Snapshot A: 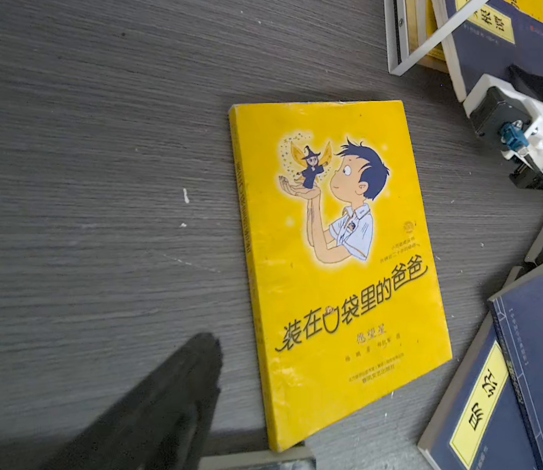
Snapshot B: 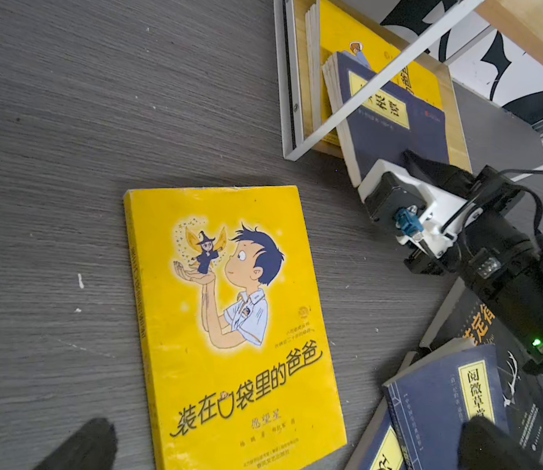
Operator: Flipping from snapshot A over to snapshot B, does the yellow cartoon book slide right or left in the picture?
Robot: left
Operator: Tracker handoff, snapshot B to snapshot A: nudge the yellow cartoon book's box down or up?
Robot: up
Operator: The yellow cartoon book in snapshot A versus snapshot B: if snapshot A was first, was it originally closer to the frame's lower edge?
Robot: no
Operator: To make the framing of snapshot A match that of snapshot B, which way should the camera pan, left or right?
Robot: right
